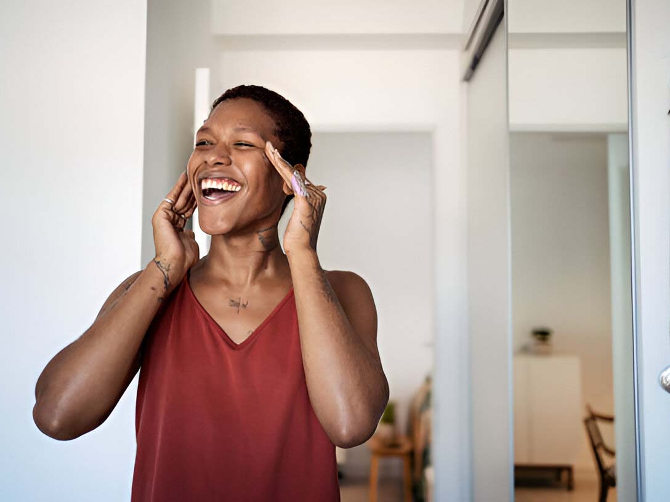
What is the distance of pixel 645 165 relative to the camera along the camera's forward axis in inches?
59.0

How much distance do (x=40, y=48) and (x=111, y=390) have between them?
3.80ft

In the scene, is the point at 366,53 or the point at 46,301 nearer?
the point at 46,301

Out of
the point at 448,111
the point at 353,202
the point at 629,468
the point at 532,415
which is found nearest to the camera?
the point at 629,468

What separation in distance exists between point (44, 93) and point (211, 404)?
1.14 meters

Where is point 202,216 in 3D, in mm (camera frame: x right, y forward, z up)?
(-230, 1143, 60)

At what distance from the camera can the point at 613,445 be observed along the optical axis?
1.47 metres

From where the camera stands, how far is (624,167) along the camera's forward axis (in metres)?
1.52

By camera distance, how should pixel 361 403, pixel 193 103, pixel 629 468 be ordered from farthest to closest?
1. pixel 193 103
2. pixel 629 468
3. pixel 361 403

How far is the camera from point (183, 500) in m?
1.05

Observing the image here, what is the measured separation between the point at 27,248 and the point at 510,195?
1.30m

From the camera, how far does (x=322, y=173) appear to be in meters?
5.21

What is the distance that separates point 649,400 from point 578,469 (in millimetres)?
250

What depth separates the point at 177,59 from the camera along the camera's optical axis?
2.02 m

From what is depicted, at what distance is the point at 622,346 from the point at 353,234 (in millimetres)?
3791

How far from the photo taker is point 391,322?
521 centimetres

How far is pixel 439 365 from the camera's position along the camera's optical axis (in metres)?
2.53

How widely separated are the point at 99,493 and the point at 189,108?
1161 millimetres

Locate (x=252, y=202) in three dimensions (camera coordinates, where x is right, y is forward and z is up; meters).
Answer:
(-0.14, 1.16, 0.09)

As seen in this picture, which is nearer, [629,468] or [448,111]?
[629,468]

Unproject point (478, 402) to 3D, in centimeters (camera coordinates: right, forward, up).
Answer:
(51, 234, -54)

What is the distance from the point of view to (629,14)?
1.54 m

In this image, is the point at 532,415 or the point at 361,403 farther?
the point at 532,415
